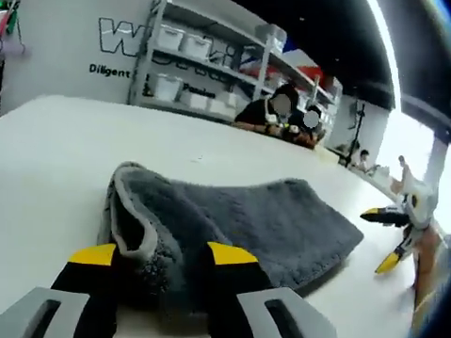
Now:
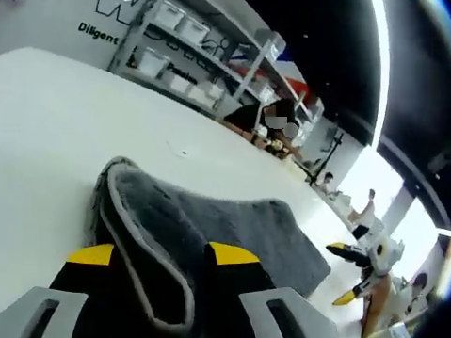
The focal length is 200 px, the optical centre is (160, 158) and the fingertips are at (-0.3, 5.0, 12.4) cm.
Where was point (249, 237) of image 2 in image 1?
[259, 215]
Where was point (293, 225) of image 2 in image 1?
[314, 199]
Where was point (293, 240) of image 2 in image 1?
[315, 212]
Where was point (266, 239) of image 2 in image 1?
[282, 216]
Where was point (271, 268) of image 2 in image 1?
[287, 241]
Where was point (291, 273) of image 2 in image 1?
[312, 242]
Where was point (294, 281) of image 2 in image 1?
[317, 249]
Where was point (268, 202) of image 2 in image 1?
[283, 182]
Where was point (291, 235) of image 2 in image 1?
[312, 208]
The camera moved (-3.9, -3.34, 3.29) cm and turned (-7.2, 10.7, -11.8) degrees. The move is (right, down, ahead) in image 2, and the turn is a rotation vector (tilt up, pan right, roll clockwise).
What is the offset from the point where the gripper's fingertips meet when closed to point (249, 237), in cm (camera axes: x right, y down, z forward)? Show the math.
Same point in image 1: (259, 215)
Lens distortion: large, but it has little effect on this depth
With the camera's turn undone = (259, 215) rotated by (7.2, -10.7, 11.8) degrees = (204, 199)
Parallax in x = 204 - 249 = -45 px
Pixels from centre = 204 - 160 = 44 px
Depth = (focal length · move right - pixels from centre · move ahead) / parallax = (200 · (-3.9) - 44 · 3.29) / (-45) = (-780 - 144.76) / (-45) = -924.76 / (-45) = 20.6 cm
Right of the camera ≈ 10.6 cm
Down from the camera ≈ 9.4 cm
From the fingertips = (right, down, depth) - fingertips = (10.6, 9.4, 20.6) - (-0.3, 5.0, 12.4) = (10.9, 4.4, 8.2) cm
Is that point where the fingertips would close? no
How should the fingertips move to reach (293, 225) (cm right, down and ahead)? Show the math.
Same point in image 1: (314, 199)
Lens distortion: large, but it has little effect on this depth
With the camera's turn undone = (314, 199) rotated by (7.2, -10.7, 11.8) degrees = (252, 193)
Parallax in x = 252 - 293 = -41 px
Pixels from centre = 252 - 160 = 92 px
Depth = (focal length · move right - pixels from centre · move ahead) / parallax = (200 · (-3.9) - 92 · 3.29) / (-41) = (-780 - 302.68) / (-41) = -1082.68 / (-41) = 26.4 cm
Right of the camera ≈ 22.0 cm
Down from the camera ≈ 11.1 cm
From the fingertips = (right, down, depth) - fingertips = (22.0, 11.1, 26.4) - (-0.3, 5.0, 12.4) = (22.3, 6.1, 14.0) cm
Is that point where the fingertips would close? no
